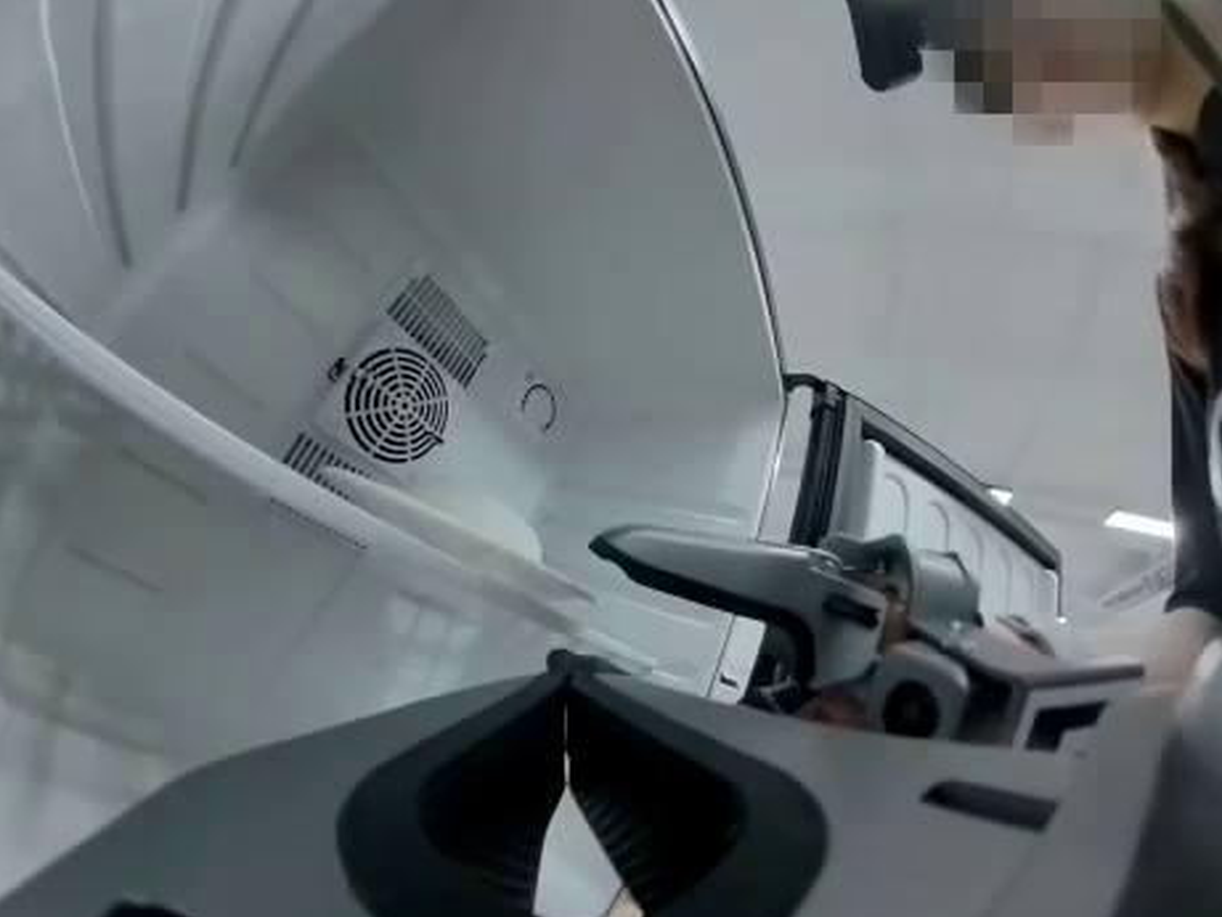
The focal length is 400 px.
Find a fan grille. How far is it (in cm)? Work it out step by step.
Pixel: (396, 393)
Edge pixels: (397, 348), (397, 462)
Size in pixels = 462 - 348 = 114 px
Actual size ≈ 8.2 cm
Depth = focal length · actual size / size in pixels = 400 · 8.2 / 114 = 28.8 cm
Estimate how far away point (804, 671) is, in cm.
13.1
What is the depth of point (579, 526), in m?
0.35
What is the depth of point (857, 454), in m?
0.27
